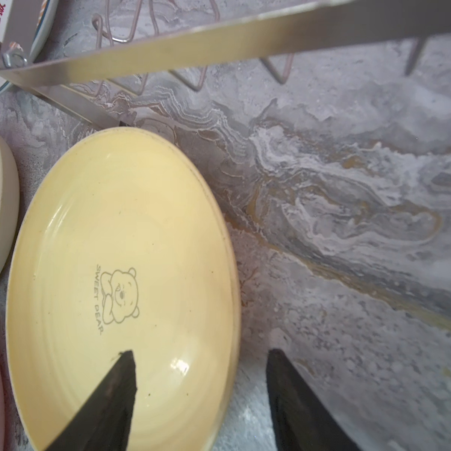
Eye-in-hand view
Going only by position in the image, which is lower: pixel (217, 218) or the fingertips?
The fingertips are lower in the image.
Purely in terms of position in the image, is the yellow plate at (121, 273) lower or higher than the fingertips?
In the image, the yellow plate at (121, 273) appears higher than the fingertips.
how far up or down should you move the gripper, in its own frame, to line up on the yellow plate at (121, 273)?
In the gripper's own frame, the vertical correction needed to align with the yellow plate at (121, 273) is 0.020 m down.
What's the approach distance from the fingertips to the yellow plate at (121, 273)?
The axial distance from the jaws to the yellow plate at (121, 273) is 0.078 m.
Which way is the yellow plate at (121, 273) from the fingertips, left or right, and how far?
The side offset from the fingertips to the yellow plate at (121, 273) works out to 0.054 m left.
